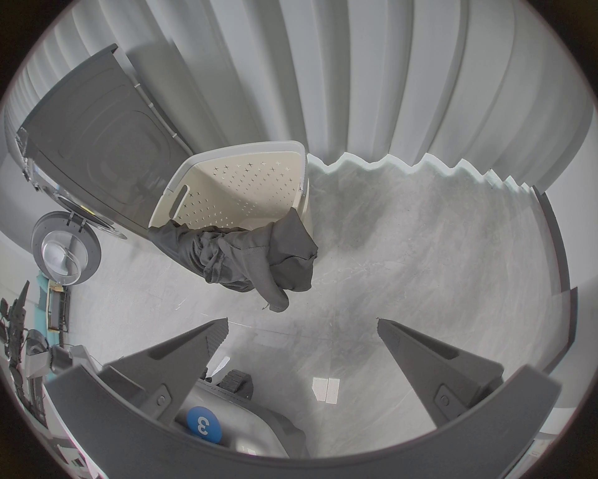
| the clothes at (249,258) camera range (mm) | 212 |
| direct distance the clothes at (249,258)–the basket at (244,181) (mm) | 344 |
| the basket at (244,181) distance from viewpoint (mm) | 470 |
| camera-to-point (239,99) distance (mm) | 495 |
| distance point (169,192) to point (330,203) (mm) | 572 |
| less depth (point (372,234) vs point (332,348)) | point (332,348) |
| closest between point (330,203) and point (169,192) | point (169,192) |
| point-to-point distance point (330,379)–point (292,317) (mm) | 241 |
